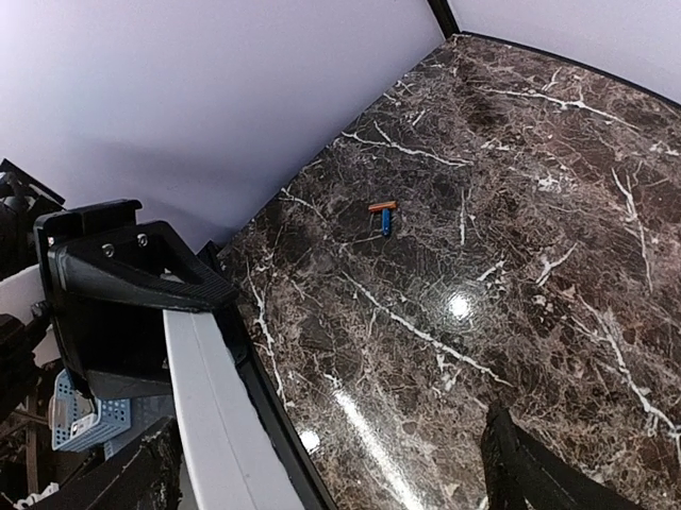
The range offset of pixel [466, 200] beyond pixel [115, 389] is 31.8 cm.
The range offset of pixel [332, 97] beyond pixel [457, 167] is 18.6 cm.
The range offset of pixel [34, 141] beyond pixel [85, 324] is 31.6 cm.
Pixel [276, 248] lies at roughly 62.7 cm from the camera.
